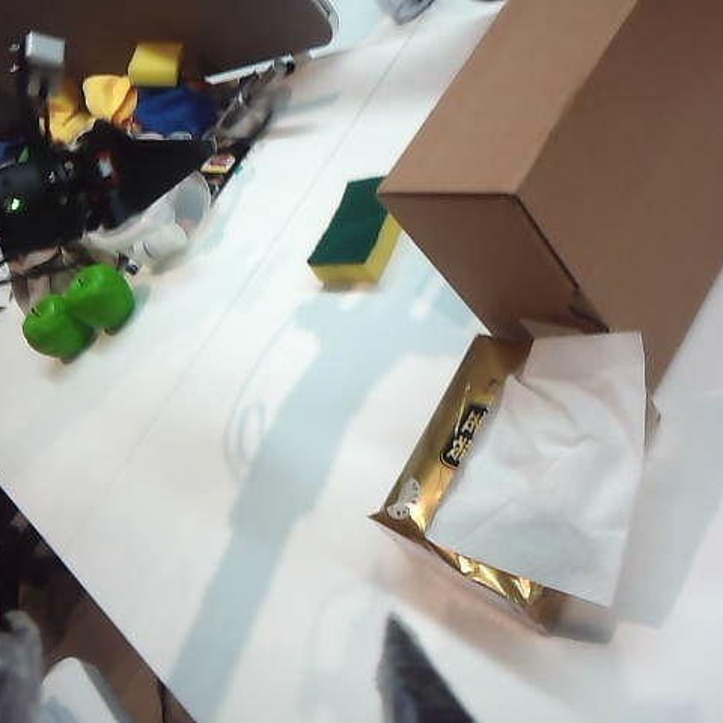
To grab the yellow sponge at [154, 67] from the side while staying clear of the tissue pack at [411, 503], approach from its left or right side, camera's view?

left

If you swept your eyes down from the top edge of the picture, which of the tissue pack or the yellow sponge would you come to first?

the yellow sponge

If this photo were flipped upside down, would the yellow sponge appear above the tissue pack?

no

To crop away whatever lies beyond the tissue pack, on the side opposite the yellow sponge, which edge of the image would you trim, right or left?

right

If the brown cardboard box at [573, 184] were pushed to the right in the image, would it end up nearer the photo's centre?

no

